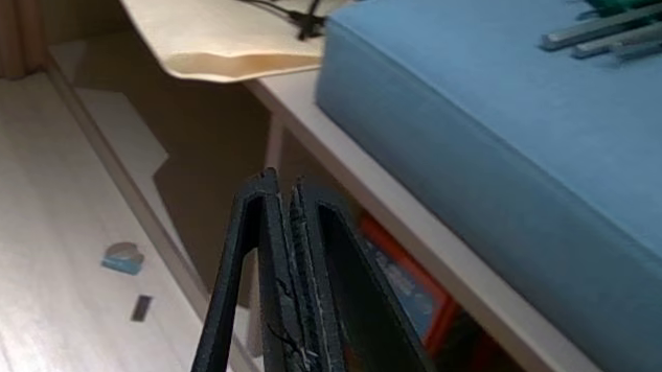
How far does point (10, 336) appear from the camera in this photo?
846mm

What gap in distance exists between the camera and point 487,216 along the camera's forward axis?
0.451 m

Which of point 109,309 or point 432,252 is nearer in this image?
point 432,252

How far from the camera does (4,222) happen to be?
99.7 centimetres

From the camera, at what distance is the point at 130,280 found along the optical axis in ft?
3.130

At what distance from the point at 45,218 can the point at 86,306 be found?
7.67 inches

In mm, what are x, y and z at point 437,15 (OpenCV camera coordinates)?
(77, -126, 523)

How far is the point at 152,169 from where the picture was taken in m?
1.032

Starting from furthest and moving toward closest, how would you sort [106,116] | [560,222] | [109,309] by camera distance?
1. [106,116]
2. [109,309]
3. [560,222]

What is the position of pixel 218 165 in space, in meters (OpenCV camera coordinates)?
(-0.177, -0.032, 1.054)

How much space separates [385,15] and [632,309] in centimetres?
26.9

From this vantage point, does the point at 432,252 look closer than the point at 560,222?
No

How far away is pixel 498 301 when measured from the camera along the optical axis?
0.442 meters

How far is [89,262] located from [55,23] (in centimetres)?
53.0

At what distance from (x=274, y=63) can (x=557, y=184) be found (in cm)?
28.9

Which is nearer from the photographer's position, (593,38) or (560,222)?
(560,222)

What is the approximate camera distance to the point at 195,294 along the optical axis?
2.984ft

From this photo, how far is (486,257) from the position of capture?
1.511ft

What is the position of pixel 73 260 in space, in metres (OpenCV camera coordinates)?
(-0.381, 0.110, 0.963)

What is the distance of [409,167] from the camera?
0.501m

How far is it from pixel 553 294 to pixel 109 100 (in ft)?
3.000

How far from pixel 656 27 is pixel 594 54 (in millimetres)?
54

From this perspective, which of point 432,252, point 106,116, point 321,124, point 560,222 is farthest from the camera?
point 106,116
